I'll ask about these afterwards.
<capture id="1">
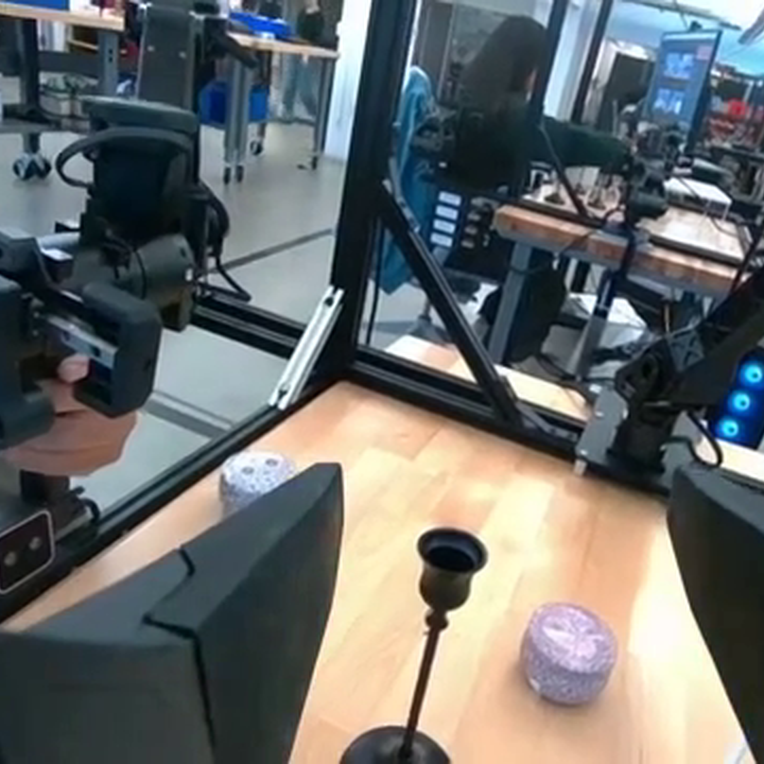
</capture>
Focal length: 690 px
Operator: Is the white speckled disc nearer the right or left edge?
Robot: right
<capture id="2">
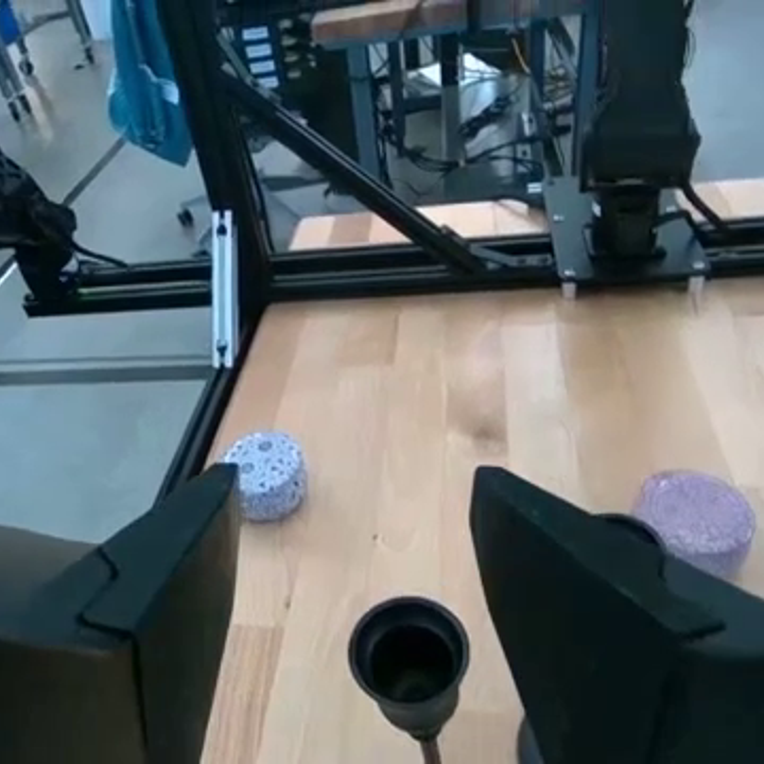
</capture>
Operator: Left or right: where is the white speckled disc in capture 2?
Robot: left
